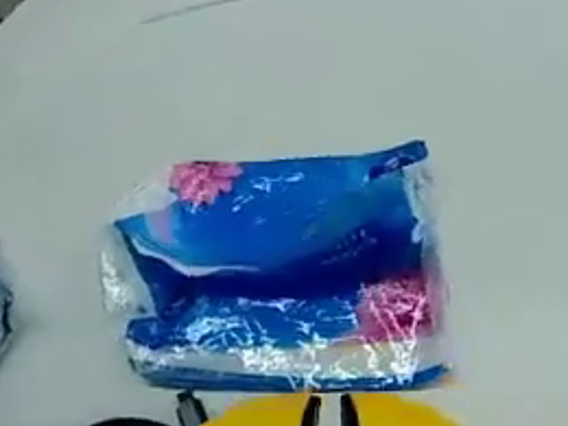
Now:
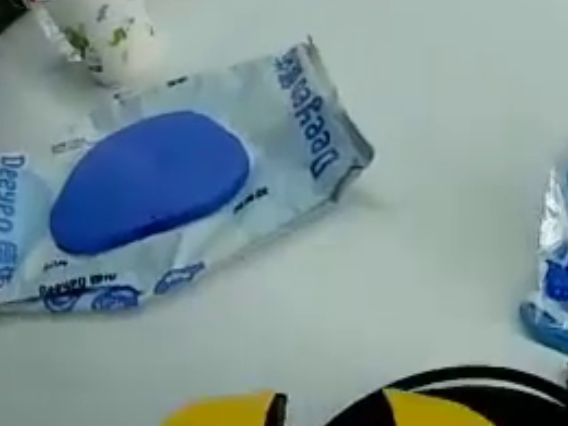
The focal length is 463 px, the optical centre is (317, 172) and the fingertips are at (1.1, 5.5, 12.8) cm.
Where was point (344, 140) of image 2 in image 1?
out of view
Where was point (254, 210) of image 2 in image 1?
out of view
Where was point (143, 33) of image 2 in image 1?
out of view
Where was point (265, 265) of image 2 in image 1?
out of view
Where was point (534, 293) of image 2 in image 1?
[129, 351]
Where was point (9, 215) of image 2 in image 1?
out of view
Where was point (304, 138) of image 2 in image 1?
out of view
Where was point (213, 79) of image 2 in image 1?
out of view
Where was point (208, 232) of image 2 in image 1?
out of view
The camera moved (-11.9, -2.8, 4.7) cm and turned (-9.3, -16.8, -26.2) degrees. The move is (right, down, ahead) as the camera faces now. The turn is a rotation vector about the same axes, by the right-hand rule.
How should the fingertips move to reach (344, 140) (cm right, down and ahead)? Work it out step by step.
Match in image 1: out of view, so can't triangulate
Depth by eye ≈ 19.2 cm
Right of the camera = (x − centre x) × depth / focal length = (344 − 317) × 19.2 / 463 = 1.1 cm
Down from the camera = (y − centre y) × depth / focal length = (140 − 172) × 19.2 / 463 = -1.3 cm
Offset = (right, down, depth) − fingertips = (1.1, -1.3, 19.2) − (1.1, 5.5, 12.8) = (0.0, -6.8, 6.4) cm
Between the fingers? no
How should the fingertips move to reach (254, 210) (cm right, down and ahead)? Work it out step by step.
Match in image 1: out of view, so can't triangulate
Depth by eye ≈ 19.6 cm
Right of the camera = (x − centre x) × depth / focal length = (254 − 317) × 19.6 / 463 = -2.7 cm
Down from the camera = (y − centre y) × depth / focal length = (210 − 172) × 19.6 / 463 = 1.6 cm
Offset = (right, down, depth) − fingertips = (-2.7, 1.6, 19.6) − (1.1, 5.5, 12.8) = (-3.8, -3.9, 6.8) cm
Between the fingers? no
